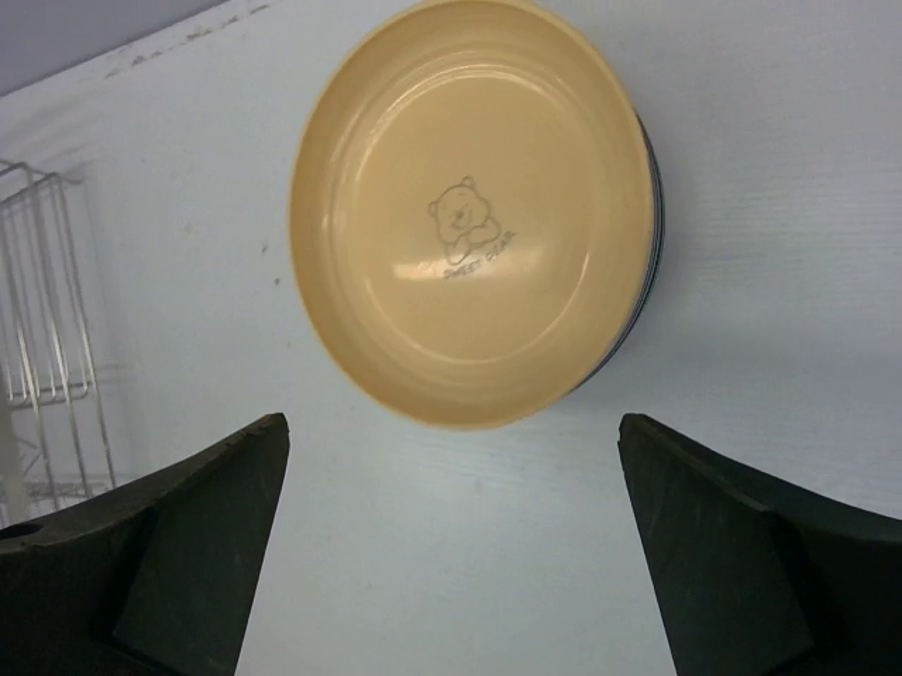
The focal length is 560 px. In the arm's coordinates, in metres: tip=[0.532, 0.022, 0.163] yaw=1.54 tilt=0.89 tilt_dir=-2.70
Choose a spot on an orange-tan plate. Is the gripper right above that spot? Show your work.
Orange-tan plate: at (472, 204)
Spot straight below the gripper: (567, 381)
Gap right in the picture ~ -0.050 m
Gap up in the picture ~ 0.079 m
Picture right, in the arm's axes = (cos(yaw), sin(yaw)) = (cos(1.54), sin(1.54)) = (0.031, 1.000)
Picture up, in the arm's axes = (-sin(yaw), cos(yaw)) = (-1.000, 0.031)
Move = gap right * picture right + gap up * picture up = -0.050 * (0.031, 1.000) + 0.079 * (-1.000, 0.031) = (-0.081, -0.048) m
Target = tip + move = (0.532, 0.022) + (-0.081, -0.048) = (0.451, -0.026) m
Distance to move = sqrt((-0.081)**2 + (-0.048)**2) = 0.094 m
Lined up (within 0.02 m)? 0.094 >= 0.02, so no
